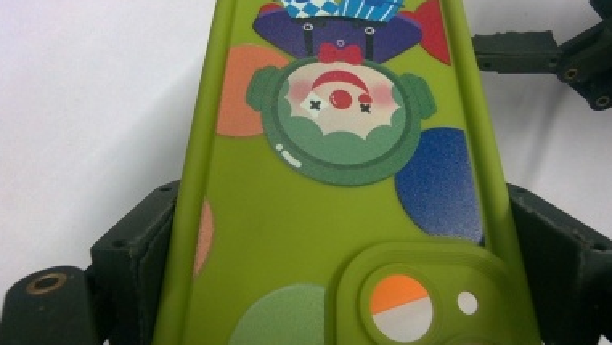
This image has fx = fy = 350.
Does the point at <34, 259> lie farther from the camera than the point at <150, 212>? (Y/N) Answer: Y
How far apart are the point at <18, 24> and the green case located at <325, 206> in real space, point to point (mm)? No need to be exact. Tell me briefly. Answer: It's about 247 mm.
The green case located at <325, 206> — depth (mm)? No need to be exact. Tell me briefly. Answer: The green case located at <325, 206> sits about 72 mm away.
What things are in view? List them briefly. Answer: green phone case, black gripper parts, whitish surface
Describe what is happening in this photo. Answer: A green phone case with a cartoon clown and colored circles on it is seen up close, with the clown appearing upside down. Black gripper parts are on either side of it. The surface behind is plain and whitish.
